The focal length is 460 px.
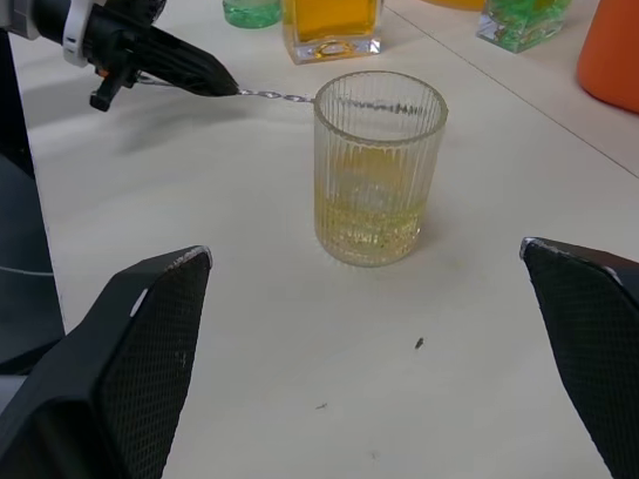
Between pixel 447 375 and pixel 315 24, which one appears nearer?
pixel 447 375

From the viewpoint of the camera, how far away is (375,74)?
259mm

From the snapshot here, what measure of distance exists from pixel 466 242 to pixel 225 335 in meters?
0.16

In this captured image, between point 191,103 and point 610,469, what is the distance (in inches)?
14.99

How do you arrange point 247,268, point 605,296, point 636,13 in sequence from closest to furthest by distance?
point 605,296
point 247,268
point 636,13

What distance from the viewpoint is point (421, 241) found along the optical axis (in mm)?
295

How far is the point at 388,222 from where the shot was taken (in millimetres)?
263

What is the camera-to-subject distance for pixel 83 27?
12.23 inches

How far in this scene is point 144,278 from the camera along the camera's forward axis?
0.08 meters

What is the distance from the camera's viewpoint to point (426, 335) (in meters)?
0.25

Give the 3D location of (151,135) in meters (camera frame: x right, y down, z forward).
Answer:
(-0.131, -0.081, 0.358)

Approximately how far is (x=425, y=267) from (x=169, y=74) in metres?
0.24

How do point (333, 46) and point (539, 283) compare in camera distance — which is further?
point (333, 46)

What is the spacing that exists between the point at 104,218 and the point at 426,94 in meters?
0.22

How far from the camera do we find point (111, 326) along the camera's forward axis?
0.216ft

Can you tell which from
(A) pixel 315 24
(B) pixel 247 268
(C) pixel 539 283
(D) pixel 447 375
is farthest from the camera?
(A) pixel 315 24

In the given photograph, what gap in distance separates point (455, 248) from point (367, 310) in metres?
0.07

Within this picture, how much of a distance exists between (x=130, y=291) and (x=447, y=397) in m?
0.19

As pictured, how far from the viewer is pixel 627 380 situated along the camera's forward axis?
0.07 metres

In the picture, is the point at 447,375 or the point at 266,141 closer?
the point at 447,375

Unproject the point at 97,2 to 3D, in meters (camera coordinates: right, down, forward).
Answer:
(-0.153, -0.163, 0.310)

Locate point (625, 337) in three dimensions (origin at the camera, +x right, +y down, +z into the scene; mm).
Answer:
(47, 15, 70)

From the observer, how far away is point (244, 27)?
48.6 centimetres
